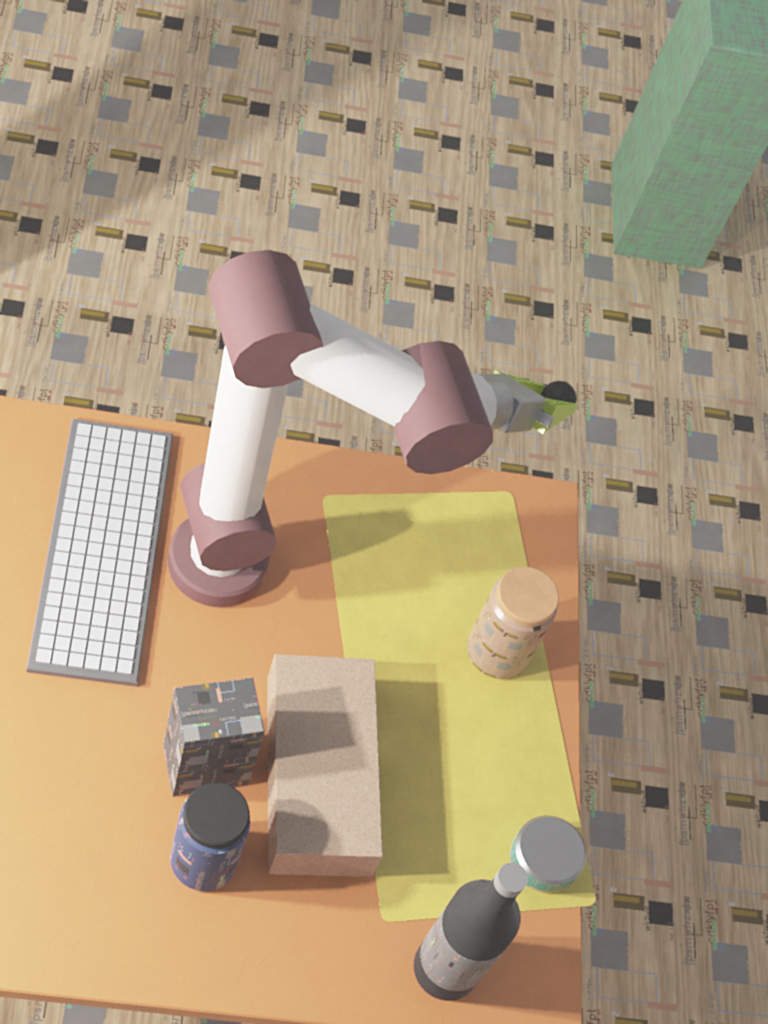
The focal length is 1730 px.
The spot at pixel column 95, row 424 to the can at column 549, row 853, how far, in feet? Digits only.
2.6
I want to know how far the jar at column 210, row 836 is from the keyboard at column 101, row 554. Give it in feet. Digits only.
1.5
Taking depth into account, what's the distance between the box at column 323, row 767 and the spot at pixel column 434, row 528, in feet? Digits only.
1.3
